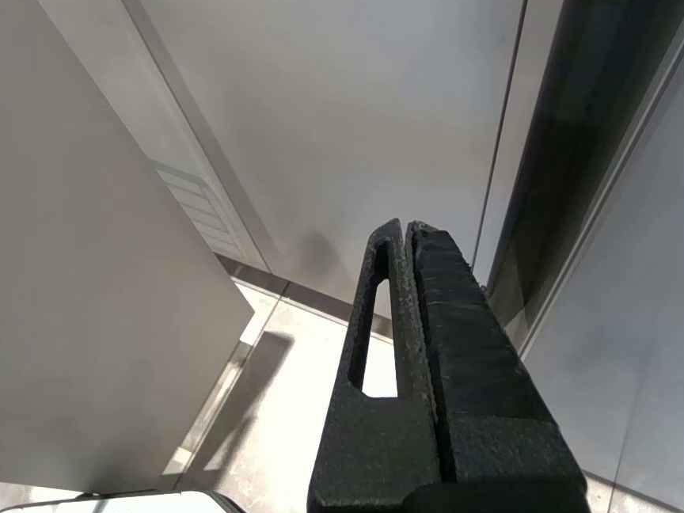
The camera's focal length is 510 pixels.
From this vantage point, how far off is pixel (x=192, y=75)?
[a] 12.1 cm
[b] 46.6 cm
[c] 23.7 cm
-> b
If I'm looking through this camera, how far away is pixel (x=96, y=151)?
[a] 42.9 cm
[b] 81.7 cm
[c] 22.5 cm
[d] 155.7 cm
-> a
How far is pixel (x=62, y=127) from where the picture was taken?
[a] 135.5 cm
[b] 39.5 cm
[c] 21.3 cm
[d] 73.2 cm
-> b
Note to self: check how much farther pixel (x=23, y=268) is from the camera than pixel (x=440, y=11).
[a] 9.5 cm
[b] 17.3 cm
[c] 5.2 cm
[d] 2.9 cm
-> a
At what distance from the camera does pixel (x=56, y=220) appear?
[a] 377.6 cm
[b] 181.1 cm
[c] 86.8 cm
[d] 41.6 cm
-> d
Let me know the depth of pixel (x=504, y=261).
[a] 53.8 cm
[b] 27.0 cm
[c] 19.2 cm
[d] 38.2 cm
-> a
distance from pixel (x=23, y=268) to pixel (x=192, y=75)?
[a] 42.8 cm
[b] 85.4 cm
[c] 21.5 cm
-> c
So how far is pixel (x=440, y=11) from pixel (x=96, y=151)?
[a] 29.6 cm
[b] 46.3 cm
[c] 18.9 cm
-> a
